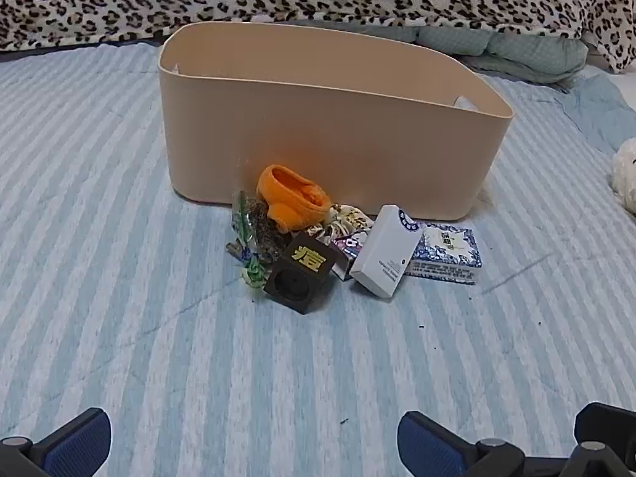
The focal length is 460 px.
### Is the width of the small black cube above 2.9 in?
nope

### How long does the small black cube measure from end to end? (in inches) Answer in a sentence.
My estimate is 1.9 in.

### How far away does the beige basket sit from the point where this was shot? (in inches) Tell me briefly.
Maybe 11.8 in.

